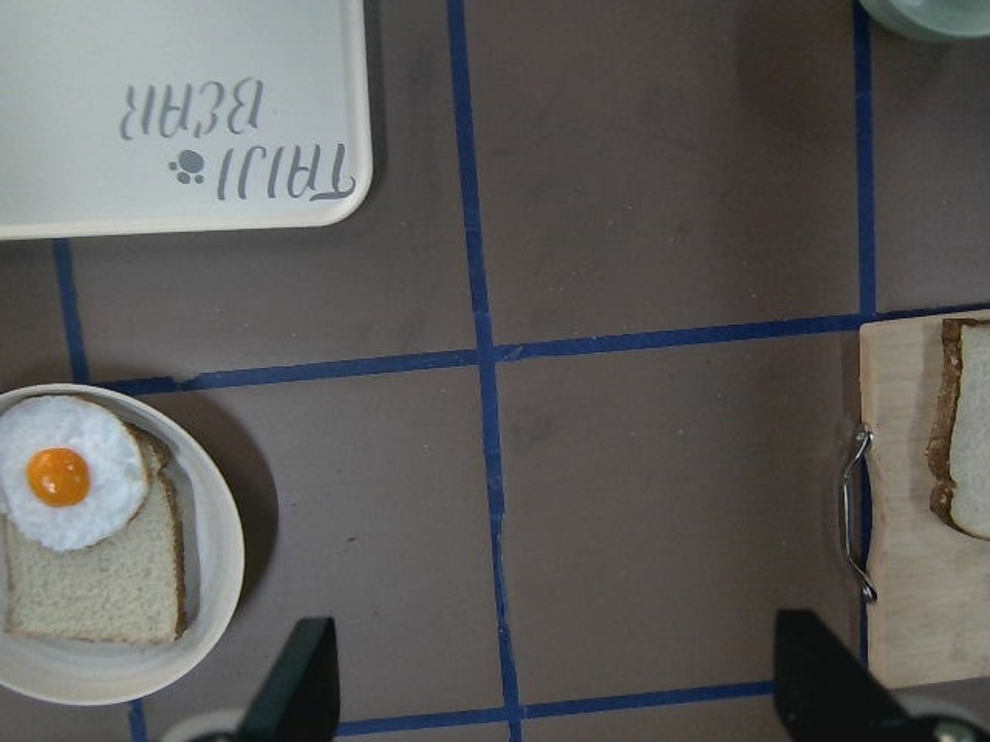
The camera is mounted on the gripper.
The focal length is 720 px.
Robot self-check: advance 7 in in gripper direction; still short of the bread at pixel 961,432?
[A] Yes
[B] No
A

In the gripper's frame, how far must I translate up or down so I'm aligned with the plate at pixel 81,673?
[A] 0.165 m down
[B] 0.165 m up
A

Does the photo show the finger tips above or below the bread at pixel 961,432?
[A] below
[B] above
A

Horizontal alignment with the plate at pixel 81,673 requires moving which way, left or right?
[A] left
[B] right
A

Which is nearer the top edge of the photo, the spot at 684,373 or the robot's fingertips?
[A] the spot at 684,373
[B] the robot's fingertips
A

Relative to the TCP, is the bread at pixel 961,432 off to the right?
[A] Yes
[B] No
A

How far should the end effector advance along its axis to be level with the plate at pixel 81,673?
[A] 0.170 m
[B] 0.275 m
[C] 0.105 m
B

